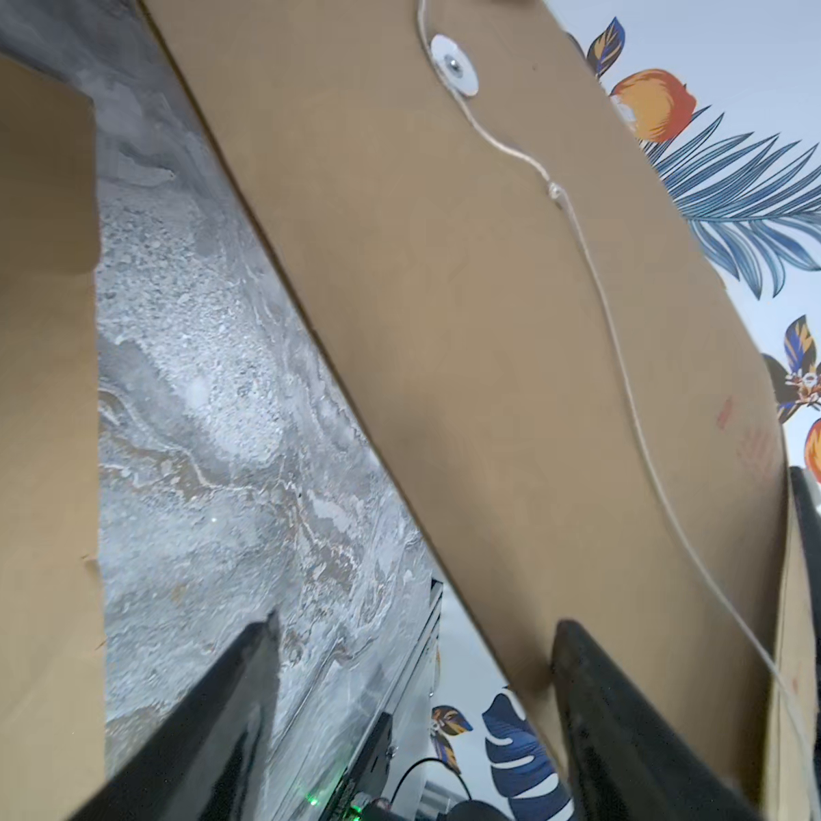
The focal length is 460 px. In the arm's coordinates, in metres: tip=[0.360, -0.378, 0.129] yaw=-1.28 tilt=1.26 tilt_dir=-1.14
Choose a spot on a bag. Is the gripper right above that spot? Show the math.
Bag: at (479, 319)
Going straight down, the gripper lands at: (416, 648)
Offset right in the picture: about 0.051 m
Offset up in the picture: about 0.055 m
Picture right, in the arm's axes = (cos(yaw), sin(yaw)) = (cos(-1.28), sin(-1.28)) = (0.287, -0.958)
Picture up, in the arm's axes = (-sin(yaw), cos(yaw)) = (0.958, 0.287)
Move = offset right * picture right + offset up * picture up = 0.051 * (0.287, -0.958) + 0.055 * (0.958, 0.287) = (0.067, -0.033) m
New position = tip + move = (0.360, -0.378) + (0.067, -0.033) = (0.427, -0.411) m
Distance to move = sqrt(0.067^2 + (-0.033)^2) = 0.075 m
Lined up (within 0.02 m)? 0.075 >= 0.02, so no
